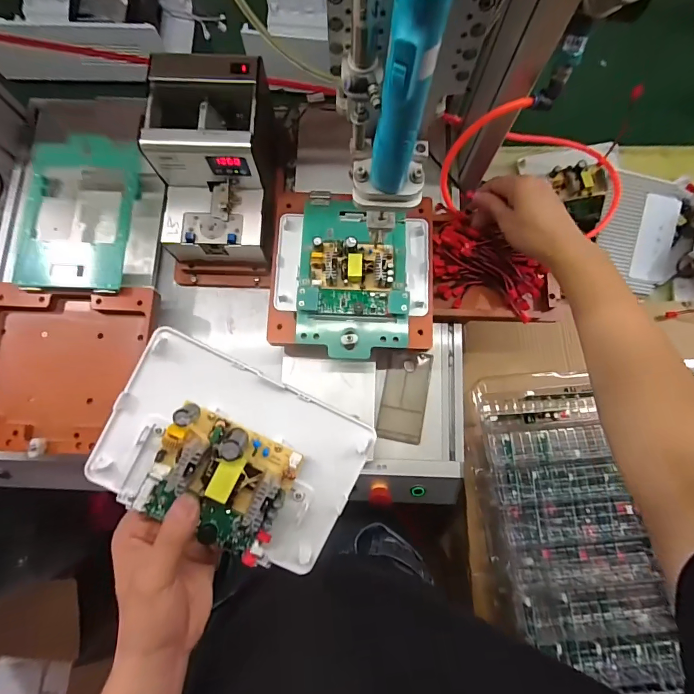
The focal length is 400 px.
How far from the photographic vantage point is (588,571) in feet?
1.538

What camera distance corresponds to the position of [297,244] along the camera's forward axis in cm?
50.1

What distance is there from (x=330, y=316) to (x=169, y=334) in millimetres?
211

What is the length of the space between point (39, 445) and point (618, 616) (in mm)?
681

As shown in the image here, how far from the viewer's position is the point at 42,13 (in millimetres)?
815

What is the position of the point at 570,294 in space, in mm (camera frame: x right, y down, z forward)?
(229, -53, 407)

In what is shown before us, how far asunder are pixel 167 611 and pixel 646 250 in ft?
2.624

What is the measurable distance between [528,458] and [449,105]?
0.530 m

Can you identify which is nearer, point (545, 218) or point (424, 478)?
point (545, 218)

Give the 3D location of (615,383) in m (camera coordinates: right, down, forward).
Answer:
(0.239, 0.032, 0.354)

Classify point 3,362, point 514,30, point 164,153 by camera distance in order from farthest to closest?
point 3,362
point 164,153
point 514,30

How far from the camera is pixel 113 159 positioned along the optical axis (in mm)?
504

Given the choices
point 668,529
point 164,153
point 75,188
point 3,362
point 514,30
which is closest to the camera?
point 668,529

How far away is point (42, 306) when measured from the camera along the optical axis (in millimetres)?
489

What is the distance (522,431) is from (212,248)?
462 mm

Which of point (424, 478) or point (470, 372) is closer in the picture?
point (424, 478)

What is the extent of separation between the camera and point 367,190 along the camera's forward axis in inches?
13.76

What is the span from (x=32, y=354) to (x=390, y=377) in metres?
0.452

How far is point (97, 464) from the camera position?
0.297 meters

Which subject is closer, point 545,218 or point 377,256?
point 545,218

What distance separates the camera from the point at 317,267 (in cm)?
48.1

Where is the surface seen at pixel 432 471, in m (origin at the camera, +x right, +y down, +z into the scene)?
(0.110, 0.160, 0.511)

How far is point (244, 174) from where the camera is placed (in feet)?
1.535
